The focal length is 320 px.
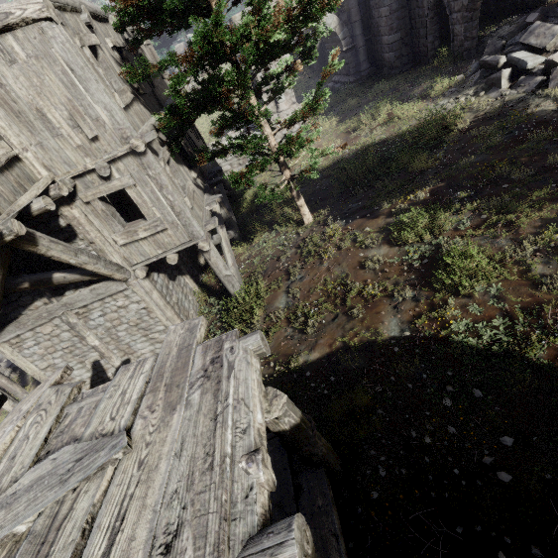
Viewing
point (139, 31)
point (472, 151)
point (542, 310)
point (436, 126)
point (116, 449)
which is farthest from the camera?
point (436, 126)

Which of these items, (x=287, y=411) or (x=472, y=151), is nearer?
(x=287, y=411)

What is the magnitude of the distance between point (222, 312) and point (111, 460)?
7846mm

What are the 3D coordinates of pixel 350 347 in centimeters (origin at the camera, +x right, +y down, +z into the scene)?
(154, 149, 688)

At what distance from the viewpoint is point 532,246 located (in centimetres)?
637

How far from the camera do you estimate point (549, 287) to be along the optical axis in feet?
18.5

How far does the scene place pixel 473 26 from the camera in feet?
44.2

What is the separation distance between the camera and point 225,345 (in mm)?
3245

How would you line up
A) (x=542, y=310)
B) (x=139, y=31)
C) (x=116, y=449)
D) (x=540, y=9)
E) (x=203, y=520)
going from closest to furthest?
(x=203, y=520)
(x=116, y=449)
(x=542, y=310)
(x=139, y=31)
(x=540, y=9)

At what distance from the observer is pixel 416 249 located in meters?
7.93

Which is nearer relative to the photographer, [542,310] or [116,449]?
[116,449]

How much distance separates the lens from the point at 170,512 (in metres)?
1.90

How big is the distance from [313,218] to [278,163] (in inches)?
129

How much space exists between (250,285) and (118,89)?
6.55 meters

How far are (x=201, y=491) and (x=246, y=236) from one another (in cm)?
1280

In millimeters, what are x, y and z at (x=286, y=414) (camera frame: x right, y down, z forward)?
(86, 1532, 3539)

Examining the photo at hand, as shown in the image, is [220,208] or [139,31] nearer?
[139,31]

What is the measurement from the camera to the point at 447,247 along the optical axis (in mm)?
7341

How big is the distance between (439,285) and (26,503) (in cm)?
723

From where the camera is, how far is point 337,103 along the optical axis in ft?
66.2

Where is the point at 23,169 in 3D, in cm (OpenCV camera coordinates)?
(-551, -234, 677)

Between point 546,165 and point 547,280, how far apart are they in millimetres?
3643

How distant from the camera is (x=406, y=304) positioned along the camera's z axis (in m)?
6.95
